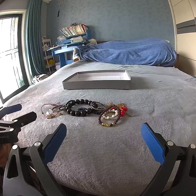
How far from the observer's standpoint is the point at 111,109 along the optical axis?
24.0cm

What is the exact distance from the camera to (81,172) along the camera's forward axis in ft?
0.35

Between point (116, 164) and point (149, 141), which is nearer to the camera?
point (149, 141)

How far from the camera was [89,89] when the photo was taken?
38.1cm

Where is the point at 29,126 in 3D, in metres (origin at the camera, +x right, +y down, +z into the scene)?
(-0.189, 0.076, 0.197)

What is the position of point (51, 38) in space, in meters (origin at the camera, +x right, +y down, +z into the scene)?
(-1.244, -1.561, 1.876)

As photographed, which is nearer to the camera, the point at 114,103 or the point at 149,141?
the point at 149,141

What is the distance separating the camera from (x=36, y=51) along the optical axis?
159.3cm

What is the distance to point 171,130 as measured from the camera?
142 mm

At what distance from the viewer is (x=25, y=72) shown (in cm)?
163.0

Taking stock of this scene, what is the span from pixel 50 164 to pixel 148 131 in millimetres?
160

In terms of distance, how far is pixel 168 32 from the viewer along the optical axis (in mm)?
1154

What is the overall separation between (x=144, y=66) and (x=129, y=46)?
46.7cm

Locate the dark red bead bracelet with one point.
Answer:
[109,117]

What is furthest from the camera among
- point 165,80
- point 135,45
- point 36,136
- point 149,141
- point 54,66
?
point 54,66

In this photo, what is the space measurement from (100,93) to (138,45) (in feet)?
3.65

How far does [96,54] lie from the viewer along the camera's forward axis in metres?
1.14

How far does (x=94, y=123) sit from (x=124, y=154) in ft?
0.32
